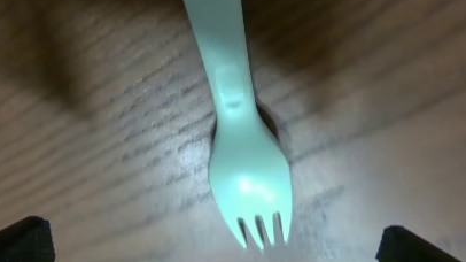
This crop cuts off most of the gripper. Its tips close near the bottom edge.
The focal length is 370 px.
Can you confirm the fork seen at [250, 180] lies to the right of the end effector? Yes
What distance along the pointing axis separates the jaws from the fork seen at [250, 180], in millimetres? ~28 millimetres
